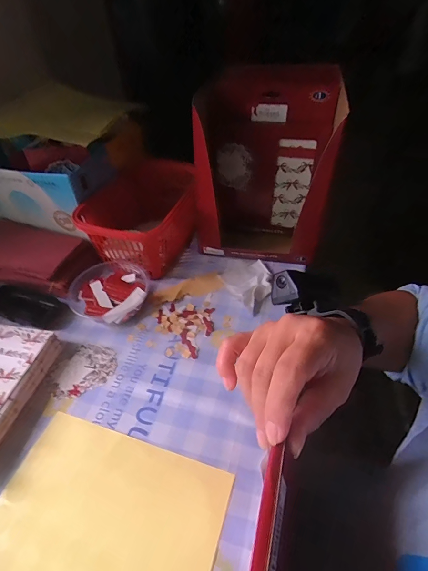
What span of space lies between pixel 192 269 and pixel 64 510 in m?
0.356

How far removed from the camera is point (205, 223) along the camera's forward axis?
0.514 meters

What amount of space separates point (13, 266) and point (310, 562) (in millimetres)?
560

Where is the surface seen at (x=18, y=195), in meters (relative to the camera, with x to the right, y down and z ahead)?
(-0.317, -0.146, 0.515)

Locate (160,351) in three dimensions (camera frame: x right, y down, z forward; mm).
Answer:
(-73, 91, 435)

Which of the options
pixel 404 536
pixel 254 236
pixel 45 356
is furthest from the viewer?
pixel 254 236

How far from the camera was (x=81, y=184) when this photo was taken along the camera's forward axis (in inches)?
19.69

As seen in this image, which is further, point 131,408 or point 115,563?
point 131,408

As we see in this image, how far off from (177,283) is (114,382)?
18.3cm

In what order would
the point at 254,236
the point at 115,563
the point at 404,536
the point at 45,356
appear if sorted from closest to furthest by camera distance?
the point at 404,536 < the point at 115,563 < the point at 45,356 < the point at 254,236

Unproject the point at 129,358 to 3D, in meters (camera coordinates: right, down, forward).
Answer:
(-0.115, 0.099, 0.431)

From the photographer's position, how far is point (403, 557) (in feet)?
0.749

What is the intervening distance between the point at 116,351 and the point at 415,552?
0.364m

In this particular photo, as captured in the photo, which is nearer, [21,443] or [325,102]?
[21,443]

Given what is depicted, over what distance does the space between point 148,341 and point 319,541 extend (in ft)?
1.011

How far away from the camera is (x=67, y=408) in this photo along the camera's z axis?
383mm

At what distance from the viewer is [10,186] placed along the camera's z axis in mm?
505

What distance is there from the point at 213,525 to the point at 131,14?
0.859 m

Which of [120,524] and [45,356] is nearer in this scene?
[120,524]

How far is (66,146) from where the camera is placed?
18.63 inches

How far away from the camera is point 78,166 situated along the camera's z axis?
495 mm

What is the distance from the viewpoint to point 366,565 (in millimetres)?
328

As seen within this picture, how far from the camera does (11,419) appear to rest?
35.7 centimetres
